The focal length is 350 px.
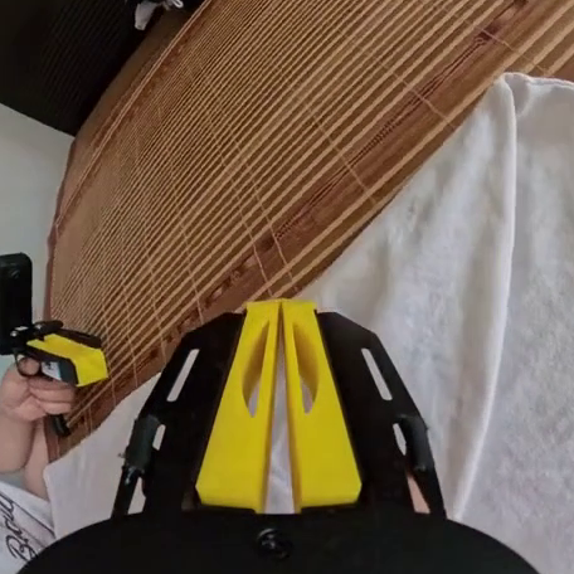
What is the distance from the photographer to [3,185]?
3.180 feet

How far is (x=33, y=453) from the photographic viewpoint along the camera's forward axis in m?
0.541

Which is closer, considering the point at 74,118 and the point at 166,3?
the point at 166,3

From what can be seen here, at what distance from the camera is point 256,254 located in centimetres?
27.5

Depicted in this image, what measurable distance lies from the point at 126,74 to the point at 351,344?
99.2cm

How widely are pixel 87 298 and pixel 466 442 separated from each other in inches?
21.50

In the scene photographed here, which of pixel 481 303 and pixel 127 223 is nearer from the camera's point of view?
pixel 481 303

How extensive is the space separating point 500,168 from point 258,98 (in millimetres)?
254

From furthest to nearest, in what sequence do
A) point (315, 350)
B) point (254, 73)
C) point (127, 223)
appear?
point (127, 223)
point (254, 73)
point (315, 350)

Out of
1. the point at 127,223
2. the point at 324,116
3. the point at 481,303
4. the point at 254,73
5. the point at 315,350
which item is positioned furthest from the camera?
the point at 127,223

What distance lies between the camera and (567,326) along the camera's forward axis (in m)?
0.124

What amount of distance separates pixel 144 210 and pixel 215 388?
408 millimetres

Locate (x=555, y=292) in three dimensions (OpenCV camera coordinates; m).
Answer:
(0.118, 0.004, 0.130)

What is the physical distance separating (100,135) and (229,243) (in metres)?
0.654

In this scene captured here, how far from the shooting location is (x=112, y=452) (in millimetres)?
356

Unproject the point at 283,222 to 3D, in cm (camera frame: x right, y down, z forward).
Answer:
(-0.2, -4.9, 26.2)

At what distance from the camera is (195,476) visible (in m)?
0.062

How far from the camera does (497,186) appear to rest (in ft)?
0.490

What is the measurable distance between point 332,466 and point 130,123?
0.674 m

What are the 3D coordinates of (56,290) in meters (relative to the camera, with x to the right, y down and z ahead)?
(-0.489, 0.012, 0.659)

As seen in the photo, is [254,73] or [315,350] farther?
[254,73]

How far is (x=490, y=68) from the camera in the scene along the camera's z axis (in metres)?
0.169

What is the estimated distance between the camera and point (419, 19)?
0.209 metres
